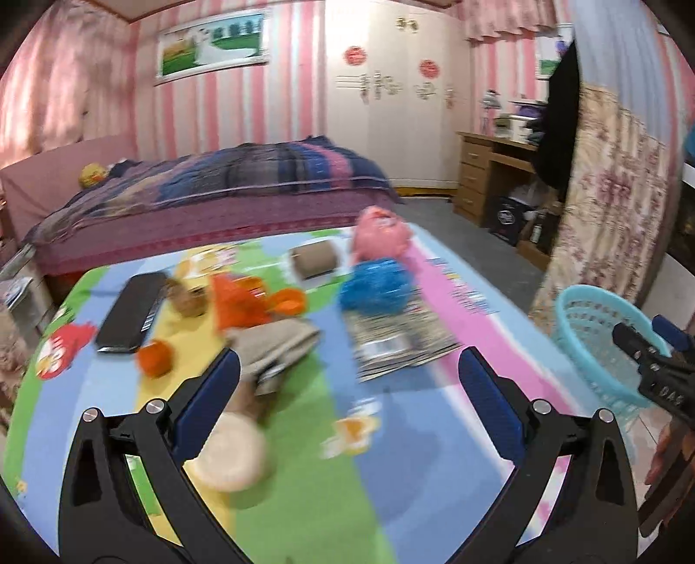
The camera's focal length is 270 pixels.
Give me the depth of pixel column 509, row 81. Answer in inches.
65.8 inches from the camera.
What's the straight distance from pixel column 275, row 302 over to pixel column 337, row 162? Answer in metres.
They're about 0.930 metres apart.
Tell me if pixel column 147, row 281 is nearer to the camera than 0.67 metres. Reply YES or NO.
YES
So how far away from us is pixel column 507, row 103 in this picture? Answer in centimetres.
Its depth is about 177.9 centimetres.
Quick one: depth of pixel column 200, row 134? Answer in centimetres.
The depth is 232.4 centimetres.
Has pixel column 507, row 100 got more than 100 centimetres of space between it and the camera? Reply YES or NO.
YES
